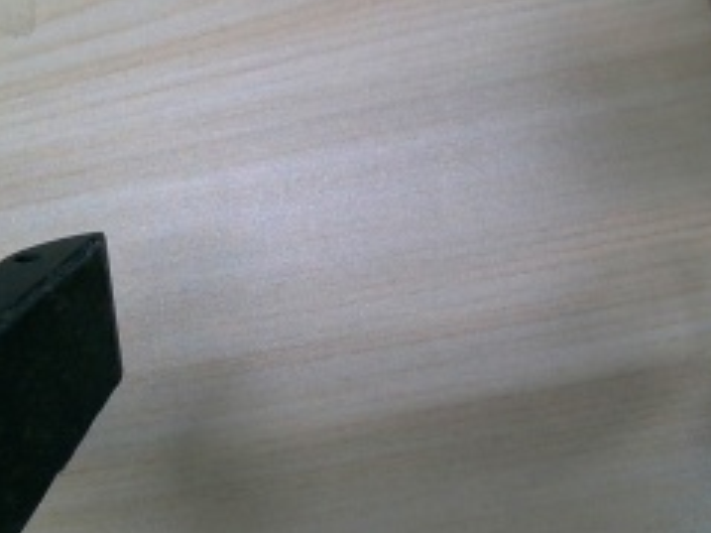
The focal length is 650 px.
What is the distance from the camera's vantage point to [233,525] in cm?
10.5

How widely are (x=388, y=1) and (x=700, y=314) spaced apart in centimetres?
8.5

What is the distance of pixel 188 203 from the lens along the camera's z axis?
122 mm

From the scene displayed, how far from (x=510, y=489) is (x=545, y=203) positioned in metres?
0.050

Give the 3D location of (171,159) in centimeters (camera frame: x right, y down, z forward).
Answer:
(-3.5, -2.1, 12.5)

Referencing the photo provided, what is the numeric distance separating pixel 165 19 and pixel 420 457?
100mm

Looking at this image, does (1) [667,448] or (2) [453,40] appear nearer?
(1) [667,448]

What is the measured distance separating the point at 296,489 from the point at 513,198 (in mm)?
64

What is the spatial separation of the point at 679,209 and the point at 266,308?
7.7cm

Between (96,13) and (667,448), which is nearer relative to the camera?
(667,448)

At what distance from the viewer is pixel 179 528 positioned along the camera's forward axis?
0.105m

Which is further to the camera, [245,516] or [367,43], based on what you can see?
[367,43]

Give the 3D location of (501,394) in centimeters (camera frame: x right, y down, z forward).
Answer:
(2.5, 2.1, 10.8)

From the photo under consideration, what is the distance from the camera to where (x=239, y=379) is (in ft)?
0.367

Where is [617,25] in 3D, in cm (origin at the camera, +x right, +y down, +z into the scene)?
(5.3, -4.8, 12.7)

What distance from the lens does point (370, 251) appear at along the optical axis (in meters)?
0.117

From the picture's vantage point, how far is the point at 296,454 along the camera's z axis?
108 millimetres

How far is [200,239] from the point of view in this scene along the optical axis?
0.120m

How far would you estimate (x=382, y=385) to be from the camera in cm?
11.0

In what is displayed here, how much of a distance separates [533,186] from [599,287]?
0.022 metres

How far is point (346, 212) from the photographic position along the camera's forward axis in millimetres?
119
